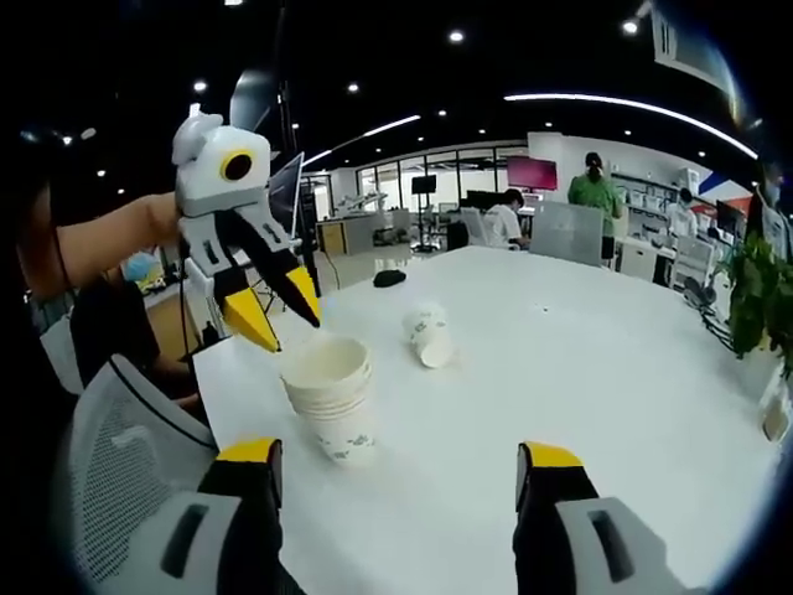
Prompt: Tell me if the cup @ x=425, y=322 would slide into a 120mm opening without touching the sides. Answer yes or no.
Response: yes

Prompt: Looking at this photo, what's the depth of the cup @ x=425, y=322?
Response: roughly 380mm

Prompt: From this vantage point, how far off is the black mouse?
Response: roughly 722mm

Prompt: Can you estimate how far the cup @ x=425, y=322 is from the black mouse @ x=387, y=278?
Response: roughly 368mm

